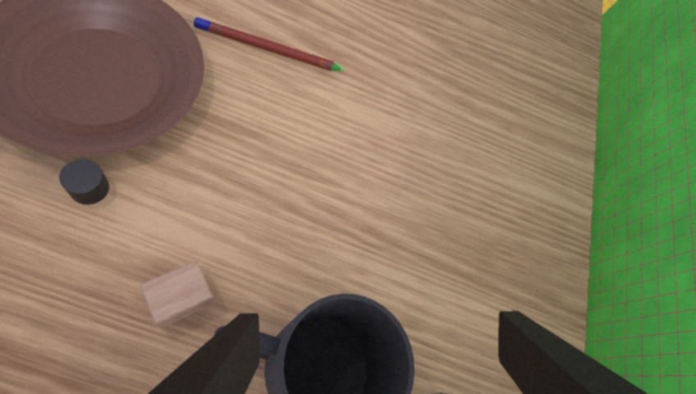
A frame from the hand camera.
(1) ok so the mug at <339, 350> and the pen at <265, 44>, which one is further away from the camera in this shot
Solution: the pen
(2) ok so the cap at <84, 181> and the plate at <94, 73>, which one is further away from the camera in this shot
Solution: the plate
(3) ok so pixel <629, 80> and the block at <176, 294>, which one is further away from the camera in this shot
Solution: pixel <629, 80>
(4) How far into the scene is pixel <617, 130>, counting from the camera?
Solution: 59.5 centimetres
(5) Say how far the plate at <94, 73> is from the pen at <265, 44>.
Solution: 14.2 centimetres
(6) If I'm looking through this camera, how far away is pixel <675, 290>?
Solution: 41.9 centimetres
